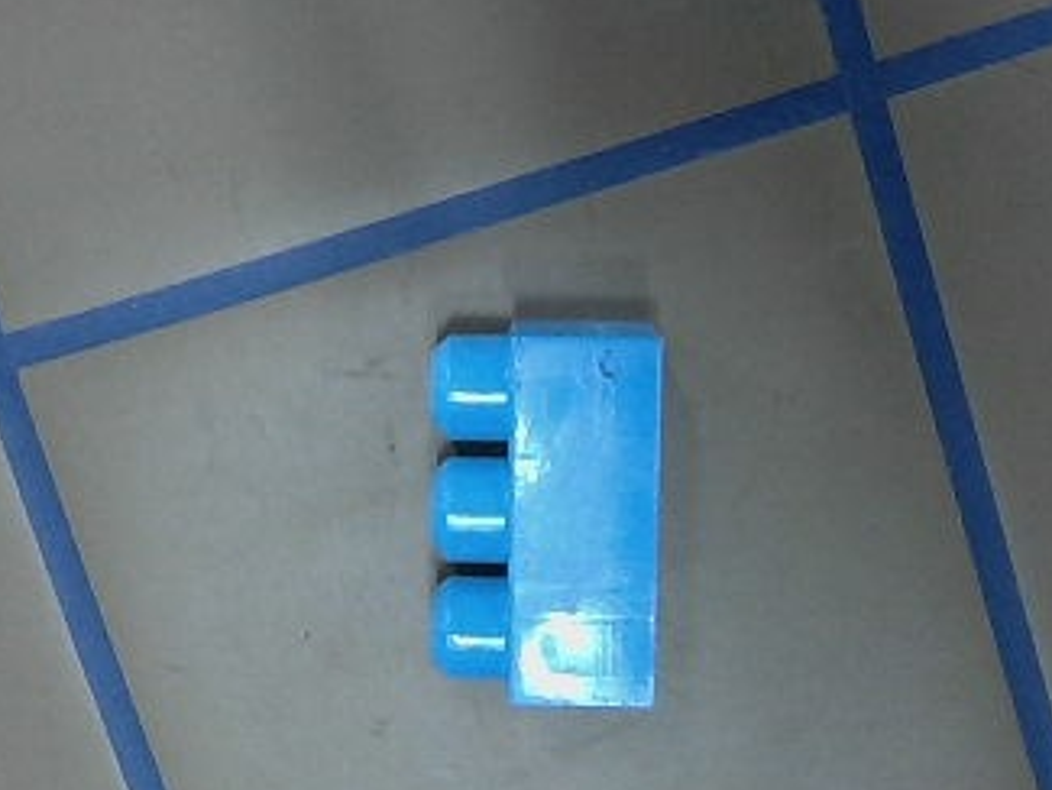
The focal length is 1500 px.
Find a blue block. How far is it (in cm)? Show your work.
Pixel: (558, 506)
Edge pixels: (547, 325), (547, 704)
Apparent size = 704 - 325 = 379 px
True size ≈ 9.6 cm
Distance from the camera = focal length * true size / apparent size = 1500 * 9.6 / 379 = 38.0 cm
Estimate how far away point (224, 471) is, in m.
0.40
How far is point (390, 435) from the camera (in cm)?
40.1
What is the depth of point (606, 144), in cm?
39.0
